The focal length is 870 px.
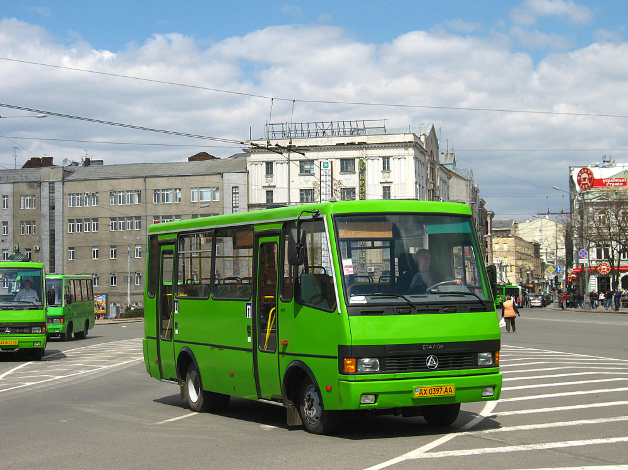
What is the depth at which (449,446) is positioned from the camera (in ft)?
29.2

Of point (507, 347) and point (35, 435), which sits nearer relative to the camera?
point (35, 435)

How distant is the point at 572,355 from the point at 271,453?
1541cm

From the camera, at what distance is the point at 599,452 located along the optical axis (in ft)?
27.4

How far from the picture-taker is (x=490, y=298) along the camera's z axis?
10074mm

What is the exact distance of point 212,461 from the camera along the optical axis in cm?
856

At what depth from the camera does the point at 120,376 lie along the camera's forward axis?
1938 centimetres

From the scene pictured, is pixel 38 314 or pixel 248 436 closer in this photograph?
pixel 248 436

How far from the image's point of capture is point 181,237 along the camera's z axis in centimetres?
1347

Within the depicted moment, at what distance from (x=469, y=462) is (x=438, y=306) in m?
2.08

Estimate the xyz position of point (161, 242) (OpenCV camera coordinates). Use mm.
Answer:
(-2483, 119, 14136)

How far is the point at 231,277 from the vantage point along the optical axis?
11.8 metres

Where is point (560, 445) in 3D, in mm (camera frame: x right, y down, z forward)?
(2493, 2133, 8755)

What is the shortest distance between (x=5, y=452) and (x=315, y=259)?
4011 millimetres

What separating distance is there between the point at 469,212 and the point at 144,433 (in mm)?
4848

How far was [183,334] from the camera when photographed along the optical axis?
1320 centimetres

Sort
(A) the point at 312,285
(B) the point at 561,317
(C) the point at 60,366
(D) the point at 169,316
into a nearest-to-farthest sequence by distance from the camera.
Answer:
(A) the point at 312,285
(D) the point at 169,316
(C) the point at 60,366
(B) the point at 561,317

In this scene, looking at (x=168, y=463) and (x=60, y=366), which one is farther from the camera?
(x=60, y=366)

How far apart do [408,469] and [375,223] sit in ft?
10.4

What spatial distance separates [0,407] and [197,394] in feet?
11.2

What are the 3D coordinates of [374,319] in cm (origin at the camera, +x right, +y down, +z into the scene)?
(65, 90, 926)

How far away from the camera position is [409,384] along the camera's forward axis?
9260 mm

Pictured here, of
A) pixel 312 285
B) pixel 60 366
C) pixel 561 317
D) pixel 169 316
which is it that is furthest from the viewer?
pixel 561 317
